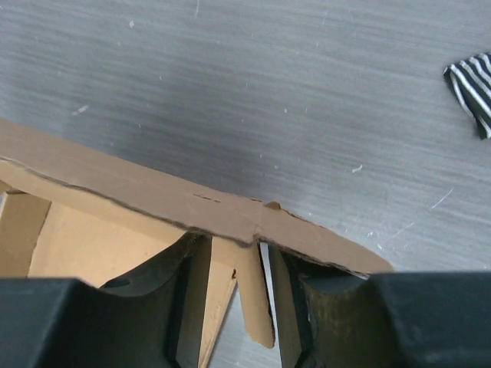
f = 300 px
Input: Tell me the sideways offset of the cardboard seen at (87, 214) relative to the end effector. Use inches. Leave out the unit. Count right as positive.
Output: -7.1
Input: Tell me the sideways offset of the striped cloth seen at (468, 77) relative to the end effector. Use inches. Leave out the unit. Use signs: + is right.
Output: 9.1
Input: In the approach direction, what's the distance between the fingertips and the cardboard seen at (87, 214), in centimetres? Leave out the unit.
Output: 12.3
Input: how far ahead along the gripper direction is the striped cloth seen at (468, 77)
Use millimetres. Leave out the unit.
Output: 197
